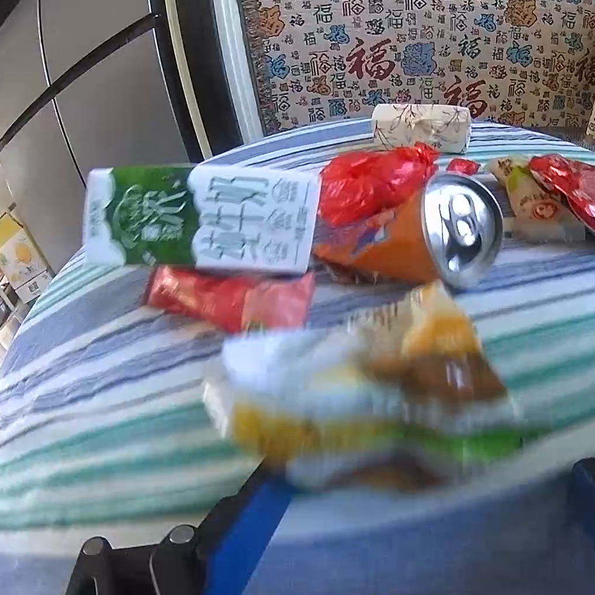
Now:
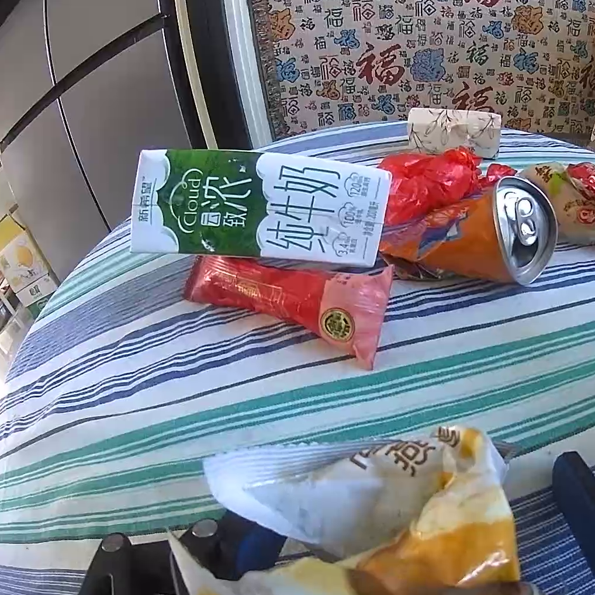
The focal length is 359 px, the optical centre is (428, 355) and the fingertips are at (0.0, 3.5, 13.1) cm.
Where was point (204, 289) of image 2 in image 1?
[156, 296]
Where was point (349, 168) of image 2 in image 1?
[278, 175]
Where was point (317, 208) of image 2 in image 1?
[247, 216]
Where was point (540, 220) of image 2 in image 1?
[484, 218]
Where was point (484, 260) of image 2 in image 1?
[415, 263]
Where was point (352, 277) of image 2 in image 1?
[273, 285]
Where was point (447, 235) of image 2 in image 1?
[375, 238]
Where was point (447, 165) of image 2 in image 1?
[396, 163]
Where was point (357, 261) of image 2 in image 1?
[289, 267]
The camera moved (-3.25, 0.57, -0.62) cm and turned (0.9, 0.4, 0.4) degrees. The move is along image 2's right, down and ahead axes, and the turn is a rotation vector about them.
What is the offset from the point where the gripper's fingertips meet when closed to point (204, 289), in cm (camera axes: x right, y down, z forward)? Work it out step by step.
Same point in image 1: (156, 296)
Lens distortion: too large to triangulate
Depth by eye: about 15.7 cm
Right of the camera: about -11.6 cm
Down from the camera: about -3.4 cm
Offset = (right, down, depth) - fingertips = (-11.6, -3.4, 15.7) - (0.0, 3.5, 13.1) = (-11.6, -6.9, 2.6) cm
Is that point where the fingertips would close? no
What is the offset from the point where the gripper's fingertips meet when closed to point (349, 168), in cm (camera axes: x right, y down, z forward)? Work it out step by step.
Same point in image 1: (278, 175)
Lens distortion: too large to triangulate
Depth by eye: about 13.8 cm
Right of the camera: about -3.4 cm
Down from the camera: about -8.1 cm
Offset = (right, down, depth) - fingertips = (-3.4, -8.1, 13.8) - (0.0, 3.5, 13.1) = (-3.4, -11.6, 0.7) cm
Is that point where the fingertips would close? no
